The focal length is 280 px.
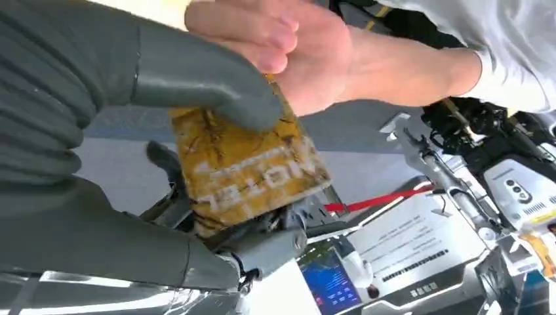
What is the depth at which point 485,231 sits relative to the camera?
1568mm

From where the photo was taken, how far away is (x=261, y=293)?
10.046ft

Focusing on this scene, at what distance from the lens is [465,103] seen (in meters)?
1.67

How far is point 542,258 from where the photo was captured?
4.422 ft
